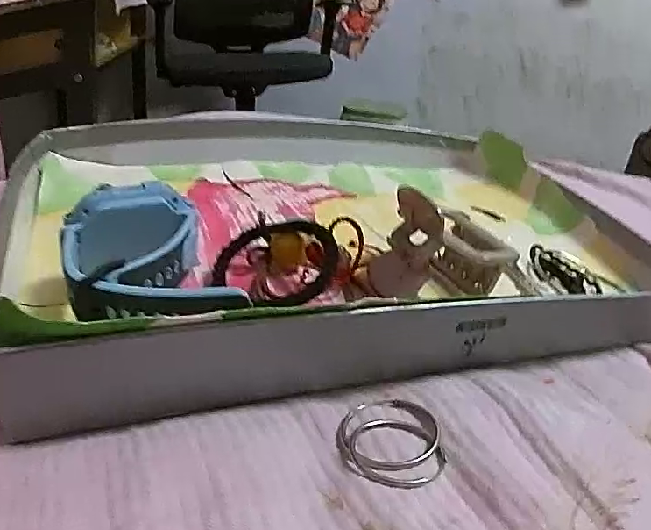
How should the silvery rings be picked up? Pinch the thin rims gently.
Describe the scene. A shallow box lid lined with colourful paper sits on a pink cloth, holding a blue wristband, a dark bracelet, a beige clip and other small accessories. A few thin silvery rings lie on the cloth in front of it. Behind are a black office chair, part of a desk and a pale wall.
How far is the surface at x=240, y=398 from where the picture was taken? 16.3 cm
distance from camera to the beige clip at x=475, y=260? 21.9 cm
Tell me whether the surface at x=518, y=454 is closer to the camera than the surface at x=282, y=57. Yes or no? Yes
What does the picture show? An open, shallow box of small accessories on a pink cloth, with metal rings lying in front of it.
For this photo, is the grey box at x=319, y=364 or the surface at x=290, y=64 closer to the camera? The grey box at x=319, y=364
